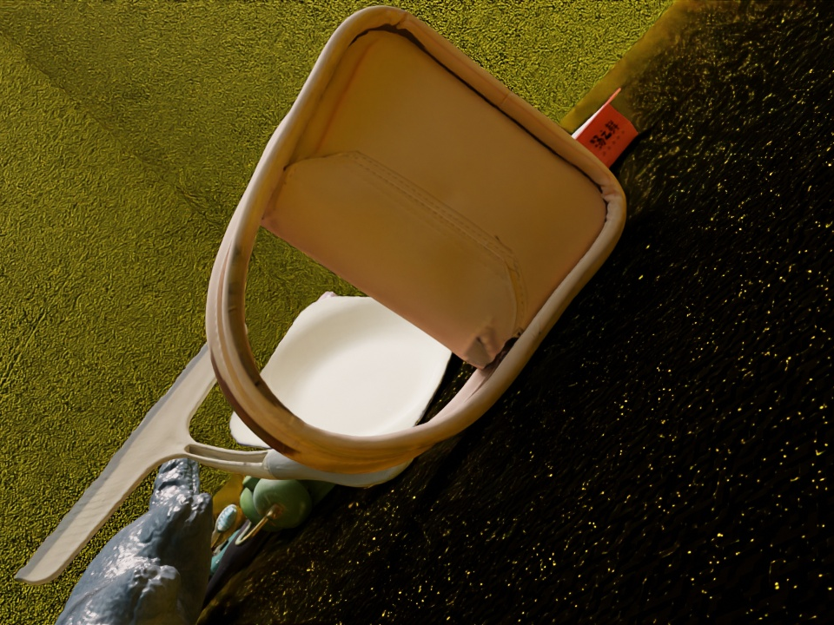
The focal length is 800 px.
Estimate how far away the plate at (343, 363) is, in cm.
61.4
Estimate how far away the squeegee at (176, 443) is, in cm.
52.8
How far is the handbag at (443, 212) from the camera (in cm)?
42.2
